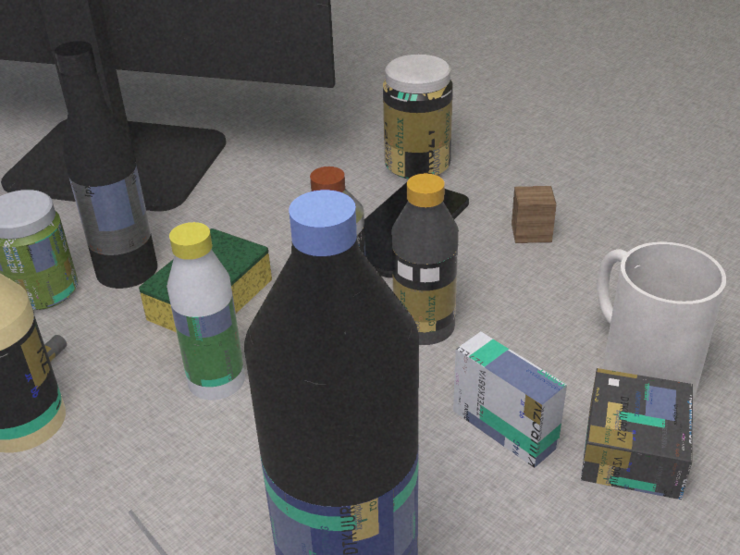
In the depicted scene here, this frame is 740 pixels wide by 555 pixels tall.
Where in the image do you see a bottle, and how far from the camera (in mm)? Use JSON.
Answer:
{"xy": [204, 314], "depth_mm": 694}

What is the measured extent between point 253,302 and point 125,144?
183mm

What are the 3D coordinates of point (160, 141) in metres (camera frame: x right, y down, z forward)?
(-0.248, -0.160, 1.074)

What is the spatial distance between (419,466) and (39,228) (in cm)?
39.5

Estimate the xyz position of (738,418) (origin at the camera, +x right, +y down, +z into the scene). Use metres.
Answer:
(0.291, 0.111, 0.717)

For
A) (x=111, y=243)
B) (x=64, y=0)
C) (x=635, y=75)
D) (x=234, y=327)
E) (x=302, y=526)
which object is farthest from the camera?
(x=635, y=75)

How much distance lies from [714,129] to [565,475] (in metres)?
0.582

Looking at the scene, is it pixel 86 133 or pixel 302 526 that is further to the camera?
pixel 86 133

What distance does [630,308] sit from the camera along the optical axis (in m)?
0.684

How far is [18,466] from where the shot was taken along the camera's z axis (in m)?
0.699

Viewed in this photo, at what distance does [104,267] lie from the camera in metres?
0.858

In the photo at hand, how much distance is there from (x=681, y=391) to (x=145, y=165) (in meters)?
0.639

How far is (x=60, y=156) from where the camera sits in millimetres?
1053

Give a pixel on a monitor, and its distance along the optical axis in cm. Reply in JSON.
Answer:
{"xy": [164, 47], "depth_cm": 94.1}

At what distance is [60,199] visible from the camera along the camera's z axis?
995 millimetres

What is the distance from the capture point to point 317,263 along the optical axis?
408 millimetres

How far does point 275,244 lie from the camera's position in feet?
3.018

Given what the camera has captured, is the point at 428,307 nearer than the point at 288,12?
Yes

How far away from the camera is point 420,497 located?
0.665 metres
